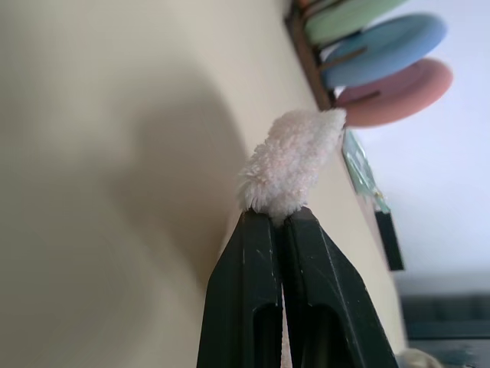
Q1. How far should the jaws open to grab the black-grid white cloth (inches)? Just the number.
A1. not visible

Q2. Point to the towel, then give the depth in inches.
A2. x=295, y=157, 3.4in

